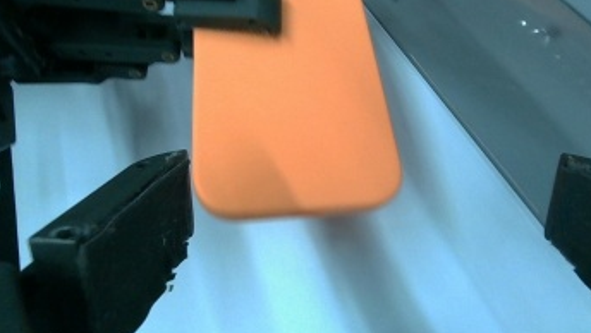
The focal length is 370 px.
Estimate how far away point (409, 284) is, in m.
0.165
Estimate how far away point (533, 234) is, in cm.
16.9
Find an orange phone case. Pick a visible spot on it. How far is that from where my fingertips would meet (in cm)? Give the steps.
Where the fingertips would meet: at (360, 157), depth ≈ 11.2 cm
Orange phone case: at (294, 148), depth ≈ 13.3 cm
Forward = object depth - fingertip depth = 13.3 - 11.2 = 2.1 cm
Right of the fingertips ≈ -2.2 cm
Down from the fingertips ≈ -0.2 cm
Distance = √(forward² + right² + down²) = √(2.1² + (-2.2)² + (-0.2)²) = 3.0 cm
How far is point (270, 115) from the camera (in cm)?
13.6
